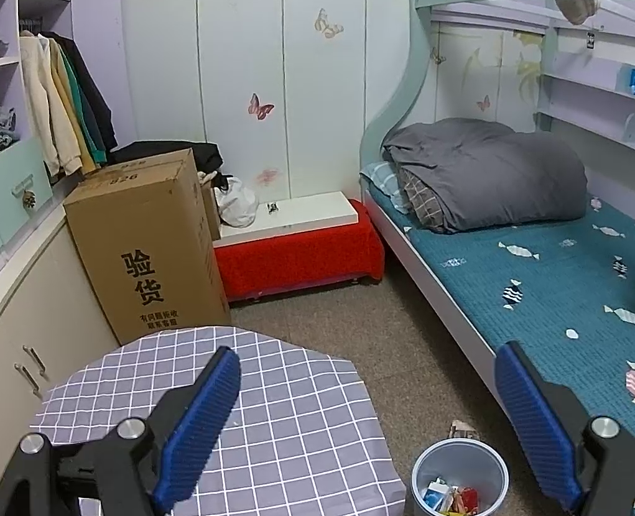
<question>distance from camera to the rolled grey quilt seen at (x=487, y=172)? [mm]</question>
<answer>1377 mm.</answer>
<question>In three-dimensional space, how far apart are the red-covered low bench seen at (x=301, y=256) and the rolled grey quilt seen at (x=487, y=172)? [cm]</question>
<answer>88 cm.</answer>
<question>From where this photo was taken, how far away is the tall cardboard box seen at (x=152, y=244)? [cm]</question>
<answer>118 cm.</answer>
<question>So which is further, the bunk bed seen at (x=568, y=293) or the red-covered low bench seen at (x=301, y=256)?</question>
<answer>The red-covered low bench.</answer>
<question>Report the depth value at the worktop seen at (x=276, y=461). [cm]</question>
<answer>45 cm.</answer>
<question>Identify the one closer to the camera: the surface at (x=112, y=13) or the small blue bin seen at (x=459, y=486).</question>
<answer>The small blue bin seen at (x=459, y=486).</answer>
